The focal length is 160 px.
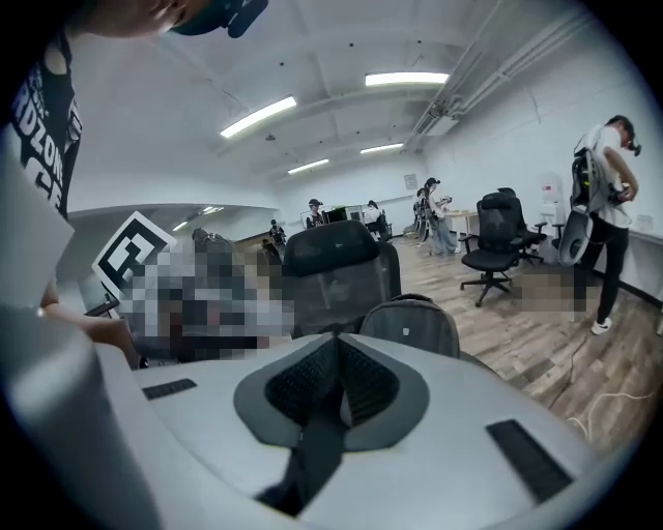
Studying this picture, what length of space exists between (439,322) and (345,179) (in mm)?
5701

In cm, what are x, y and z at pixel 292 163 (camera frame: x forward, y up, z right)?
(456.1, 318.2, -139.9)

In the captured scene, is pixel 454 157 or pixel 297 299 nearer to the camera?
pixel 297 299

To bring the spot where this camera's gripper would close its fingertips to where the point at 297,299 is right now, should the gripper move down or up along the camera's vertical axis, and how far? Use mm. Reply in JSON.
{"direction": "down", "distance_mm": 107}

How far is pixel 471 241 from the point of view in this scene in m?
2.984

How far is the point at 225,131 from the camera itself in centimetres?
163.7

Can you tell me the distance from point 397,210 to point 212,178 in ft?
18.330

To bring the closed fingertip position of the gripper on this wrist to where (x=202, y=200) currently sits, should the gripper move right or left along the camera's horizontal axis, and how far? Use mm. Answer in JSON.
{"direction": "left", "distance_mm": 2668}

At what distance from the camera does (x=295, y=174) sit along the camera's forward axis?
5.319m

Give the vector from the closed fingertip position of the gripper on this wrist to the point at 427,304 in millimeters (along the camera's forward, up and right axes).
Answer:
(319, -85, 287)

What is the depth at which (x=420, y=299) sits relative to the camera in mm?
468

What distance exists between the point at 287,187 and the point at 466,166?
565.1 cm

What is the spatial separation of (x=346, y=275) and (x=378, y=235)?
3.299m

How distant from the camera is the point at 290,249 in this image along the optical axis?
1.821 feet

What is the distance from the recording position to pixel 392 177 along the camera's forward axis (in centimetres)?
500.6

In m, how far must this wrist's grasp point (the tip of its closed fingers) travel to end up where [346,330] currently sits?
0.507

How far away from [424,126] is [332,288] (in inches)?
182.04

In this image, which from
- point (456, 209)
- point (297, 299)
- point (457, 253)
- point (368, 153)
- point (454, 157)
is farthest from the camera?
point (368, 153)

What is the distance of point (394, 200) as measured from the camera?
5.172 metres

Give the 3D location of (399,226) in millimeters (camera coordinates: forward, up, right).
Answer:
(5351, 1215, 2319)

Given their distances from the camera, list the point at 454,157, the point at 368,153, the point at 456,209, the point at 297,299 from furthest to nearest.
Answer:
1. the point at 368,153
2. the point at 456,209
3. the point at 454,157
4. the point at 297,299

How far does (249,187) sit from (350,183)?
3365mm

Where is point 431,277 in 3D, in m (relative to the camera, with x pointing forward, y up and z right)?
(2.120, -0.275, 1.444)

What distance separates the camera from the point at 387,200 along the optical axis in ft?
17.040

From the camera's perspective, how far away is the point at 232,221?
17.261 feet

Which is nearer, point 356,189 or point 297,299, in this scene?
point 297,299

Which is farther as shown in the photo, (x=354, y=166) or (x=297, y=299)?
(x=354, y=166)
